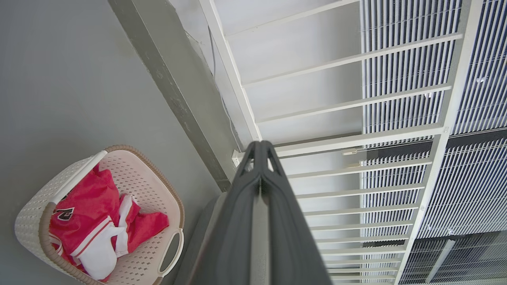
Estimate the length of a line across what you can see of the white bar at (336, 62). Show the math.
Real span ≈ 76.8 cm
Opposite edges: (242, 84), (461, 34)
Span in the image = √((461 − 242)² + (84 − 34)²) = 225 px
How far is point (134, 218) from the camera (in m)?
0.480
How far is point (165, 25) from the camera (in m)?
0.684
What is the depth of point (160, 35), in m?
0.648
